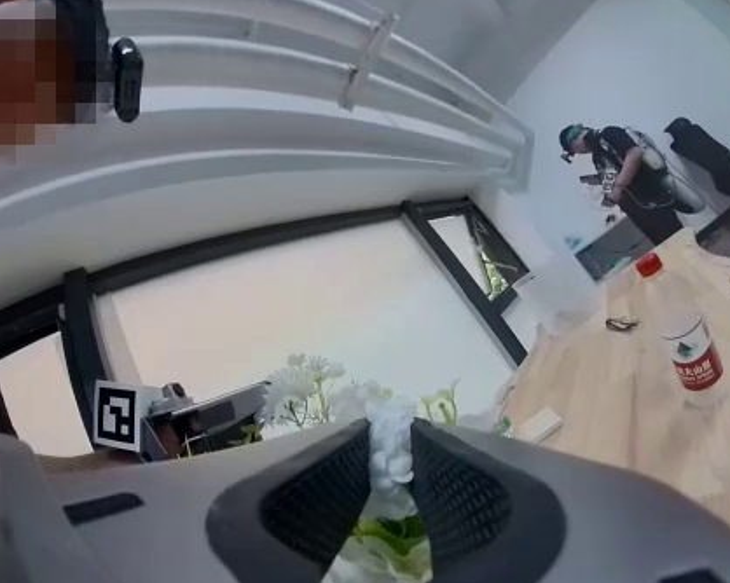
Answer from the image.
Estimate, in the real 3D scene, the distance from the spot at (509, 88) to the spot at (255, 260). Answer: It's about 10.3 ft.
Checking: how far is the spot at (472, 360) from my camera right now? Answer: Around 4.3 ft.
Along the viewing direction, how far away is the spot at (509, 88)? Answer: About 7.3 ft.
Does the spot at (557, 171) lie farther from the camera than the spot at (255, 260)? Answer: Yes
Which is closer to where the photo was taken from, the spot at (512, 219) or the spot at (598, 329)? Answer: It looks like the spot at (598, 329) is nearer.
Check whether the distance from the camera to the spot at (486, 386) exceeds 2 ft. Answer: Yes
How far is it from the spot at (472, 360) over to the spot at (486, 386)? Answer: Looks like 0.5 ft.
